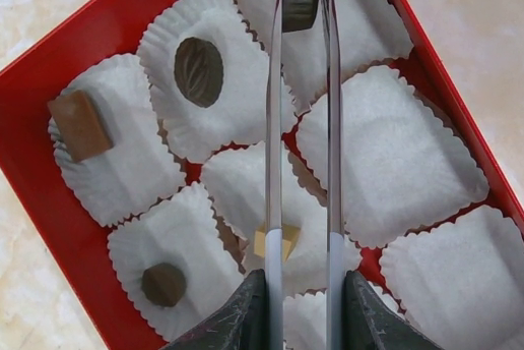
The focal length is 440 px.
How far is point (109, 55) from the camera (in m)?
0.239
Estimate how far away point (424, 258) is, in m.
0.240
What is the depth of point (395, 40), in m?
0.220
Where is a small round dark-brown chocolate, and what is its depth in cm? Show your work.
Position in the image: (199, 70)
Edge pixels: (198, 39), (198, 105)
Apparent span = 105 − 39 = 66 px
True span ≈ 3.4 cm
Depth = focal length × true span / apparent span = 440 × 3.4 / 66 = 22.7 cm
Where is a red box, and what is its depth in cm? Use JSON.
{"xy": [101, 32], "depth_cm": 21.3}
